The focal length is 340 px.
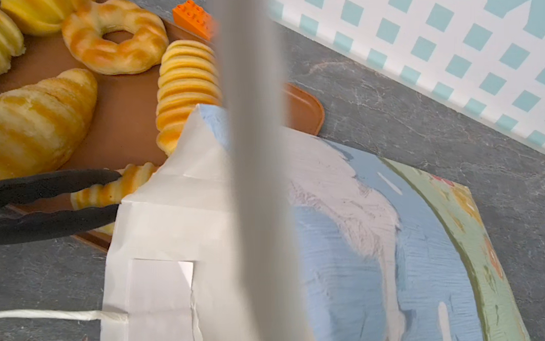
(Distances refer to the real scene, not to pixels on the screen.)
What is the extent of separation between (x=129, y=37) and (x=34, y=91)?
0.479 ft

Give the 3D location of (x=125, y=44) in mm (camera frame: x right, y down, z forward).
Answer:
(-156, -129, 439)

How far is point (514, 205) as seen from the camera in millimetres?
417

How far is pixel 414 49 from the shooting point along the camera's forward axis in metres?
0.510

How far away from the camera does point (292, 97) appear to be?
1.516 ft

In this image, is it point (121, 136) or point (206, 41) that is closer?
point (121, 136)

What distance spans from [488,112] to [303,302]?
567mm

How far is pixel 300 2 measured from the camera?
1.808 ft

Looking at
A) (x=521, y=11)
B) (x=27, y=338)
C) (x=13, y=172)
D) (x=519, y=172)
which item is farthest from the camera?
(x=519, y=172)

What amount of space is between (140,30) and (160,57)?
37 millimetres

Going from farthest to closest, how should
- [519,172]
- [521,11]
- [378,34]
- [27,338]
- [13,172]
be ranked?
1. [378,34]
2. [519,172]
3. [521,11]
4. [13,172]
5. [27,338]

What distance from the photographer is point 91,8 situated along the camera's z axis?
46.0 cm

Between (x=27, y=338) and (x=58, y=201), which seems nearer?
(x=27, y=338)

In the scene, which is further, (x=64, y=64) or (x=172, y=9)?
(x=172, y=9)

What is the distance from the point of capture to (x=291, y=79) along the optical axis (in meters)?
0.486

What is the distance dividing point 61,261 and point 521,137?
64.0 cm

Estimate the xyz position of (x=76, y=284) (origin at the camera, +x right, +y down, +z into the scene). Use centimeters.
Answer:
(-16.1, 9.3, 33.0)

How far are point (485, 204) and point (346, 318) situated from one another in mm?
420

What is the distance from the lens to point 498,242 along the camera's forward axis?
1.262ft

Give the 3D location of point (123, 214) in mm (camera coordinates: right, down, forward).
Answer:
(-82, 25, 220)

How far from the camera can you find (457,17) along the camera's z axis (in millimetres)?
448

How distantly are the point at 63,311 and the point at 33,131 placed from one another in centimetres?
14.9

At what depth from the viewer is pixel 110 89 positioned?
1.430 feet
